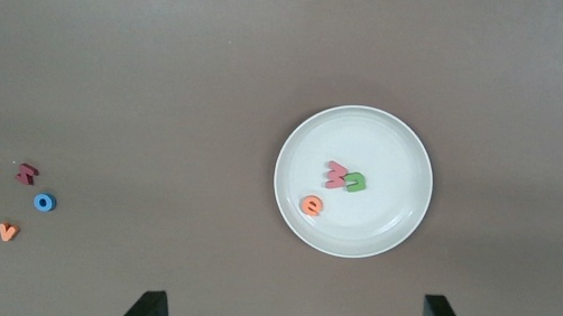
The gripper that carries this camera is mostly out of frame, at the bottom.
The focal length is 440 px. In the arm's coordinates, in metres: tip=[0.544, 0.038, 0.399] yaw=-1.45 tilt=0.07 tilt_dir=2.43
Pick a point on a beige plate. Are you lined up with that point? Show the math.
Beige plate: at (386, 143)
Where the gripper would land: (332, 142)
Offset right in the picture ≈ 0.068 m
Offset up in the picture ≈ -0.002 m
Picture right, in the arm's axes = (cos(yaw), sin(yaw)) = (cos(-1.45), sin(-1.45)) = (0.121, -0.993)
Picture up, in the arm's axes = (-sin(yaw), cos(yaw)) = (0.993, 0.121)
Move = offset right × picture right + offset up × picture up = 0.068 × (0.121, -0.993) + (-0.002) × (0.993, 0.121) = (0.006, -0.068) m
New position = tip + move = (0.544, 0.038) + (0.006, -0.068) = (0.550, -0.030) m
Length of the move = √(0.006² + (-0.068)²) = 0.068 m
Lined up (within 0.02 m)? 0.068 ≥ 0.02, so no
